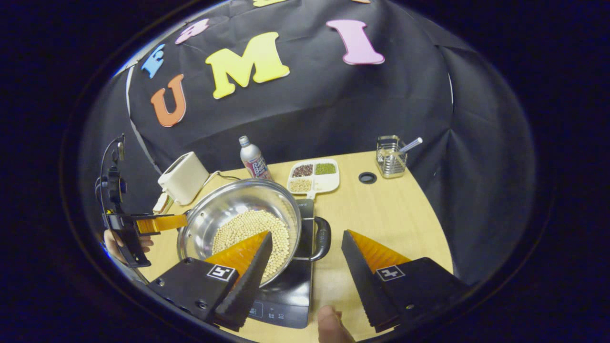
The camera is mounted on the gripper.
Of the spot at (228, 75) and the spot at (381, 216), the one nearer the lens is the spot at (381, 216).
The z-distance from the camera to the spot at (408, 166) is 60.1 cm.
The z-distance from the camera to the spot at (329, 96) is 46.3 cm.
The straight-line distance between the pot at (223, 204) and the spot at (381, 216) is 35.4 cm.
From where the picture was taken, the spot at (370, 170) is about 43.4 cm away.
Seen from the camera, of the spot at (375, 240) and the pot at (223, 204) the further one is the pot at (223, 204).
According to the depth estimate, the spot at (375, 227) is 27.8 cm from the camera.
